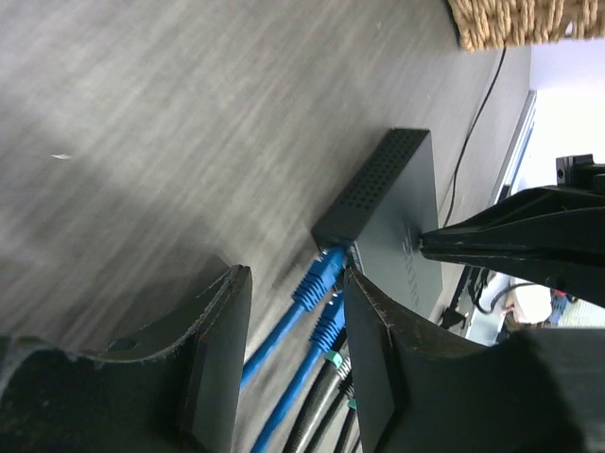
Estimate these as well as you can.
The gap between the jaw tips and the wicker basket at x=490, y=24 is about 25.6 cm.
